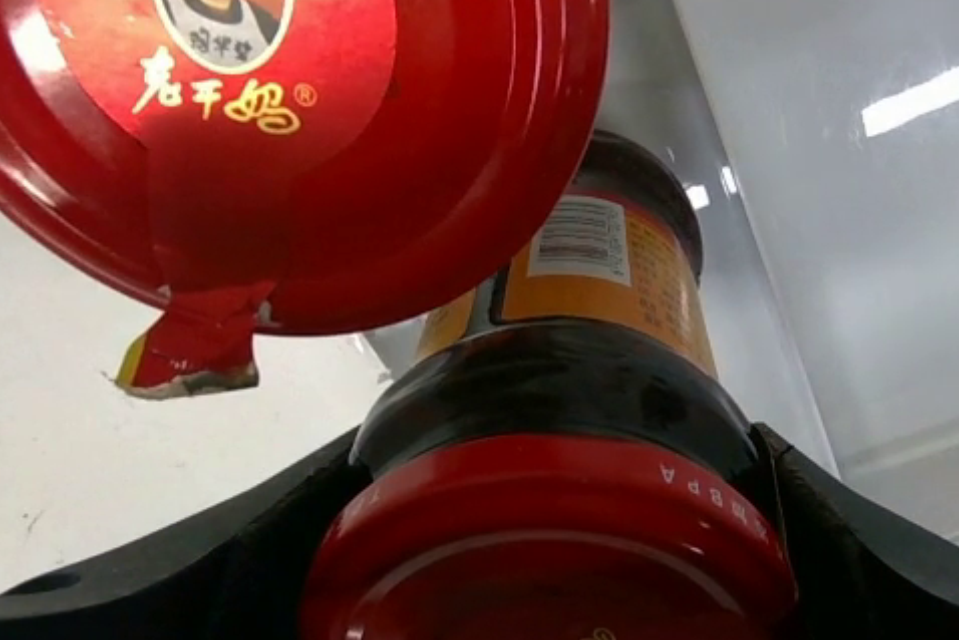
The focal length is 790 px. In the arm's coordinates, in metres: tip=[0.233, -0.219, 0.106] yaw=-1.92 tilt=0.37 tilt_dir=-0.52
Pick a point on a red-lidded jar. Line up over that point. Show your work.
Red-lidded jar: at (548, 616)
Spot straight below the gripper: (561, 434)
Offset right in the image ≈ -0.003 m
Offset up in the image ≈ 0.016 m (as if seen from straight overhead; perspective puts the point's pixel below the landing spot)
Image right, in the arm's axes = (cos(yaw), sin(yaw)) = (cos(-1.92), sin(-1.92)) = (-0.342, -0.940)
Image up, in the arm's axes = (-sin(yaw), cos(yaw)) = (0.940, -0.342)
Move = offset right · image right + offset up · image up = -0.003 · (-0.342, -0.940) + 0.016 · (0.940, -0.342) = (0.016, -0.003) m
Target = tip + move = (0.233, -0.219) + (0.016, -0.003) = (0.249, -0.222) m
Length of the move = √(0.016² + (-0.003)²) = 0.016 m
Lined up to begin with (within 0.02 m)? 0.016 < 0.02, so yes
